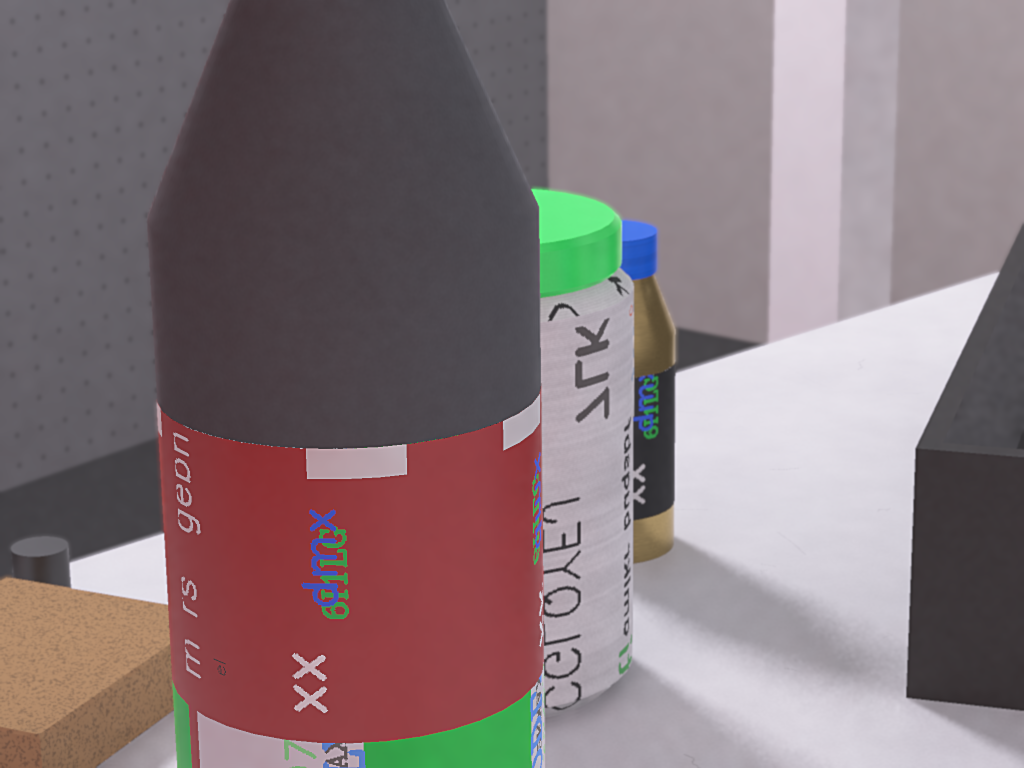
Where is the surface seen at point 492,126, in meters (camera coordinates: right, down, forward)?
(-0.004, -0.049, 0.473)

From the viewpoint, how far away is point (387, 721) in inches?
18.78

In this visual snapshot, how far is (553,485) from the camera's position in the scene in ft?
2.217

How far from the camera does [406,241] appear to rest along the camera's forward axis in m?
0.452

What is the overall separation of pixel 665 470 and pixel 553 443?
14.7cm

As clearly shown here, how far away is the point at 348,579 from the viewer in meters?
0.468

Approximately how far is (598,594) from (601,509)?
25 mm

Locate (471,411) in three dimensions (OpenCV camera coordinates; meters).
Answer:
(-0.008, 0.005, 0.467)

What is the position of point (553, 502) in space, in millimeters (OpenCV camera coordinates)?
(11, 32, 677)

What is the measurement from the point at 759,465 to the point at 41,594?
0.933 ft

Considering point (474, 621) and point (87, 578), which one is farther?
point (87, 578)

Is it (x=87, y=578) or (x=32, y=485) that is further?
(x=32, y=485)

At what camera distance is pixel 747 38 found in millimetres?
4269

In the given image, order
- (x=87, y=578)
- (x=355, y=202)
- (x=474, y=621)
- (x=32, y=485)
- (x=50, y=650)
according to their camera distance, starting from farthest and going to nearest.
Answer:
1. (x=32, y=485)
2. (x=87, y=578)
3. (x=50, y=650)
4. (x=474, y=621)
5. (x=355, y=202)

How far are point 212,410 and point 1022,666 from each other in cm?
31.4

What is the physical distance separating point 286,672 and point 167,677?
9.29 inches

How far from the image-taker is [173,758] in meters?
0.680

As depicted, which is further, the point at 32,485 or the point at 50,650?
the point at 32,485

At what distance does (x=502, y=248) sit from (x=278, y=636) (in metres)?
0.085

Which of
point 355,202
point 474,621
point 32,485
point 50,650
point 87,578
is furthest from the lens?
point 32,485

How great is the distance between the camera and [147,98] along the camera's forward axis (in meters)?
3.798

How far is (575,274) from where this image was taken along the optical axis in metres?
0.667

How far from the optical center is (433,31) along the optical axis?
463 mm
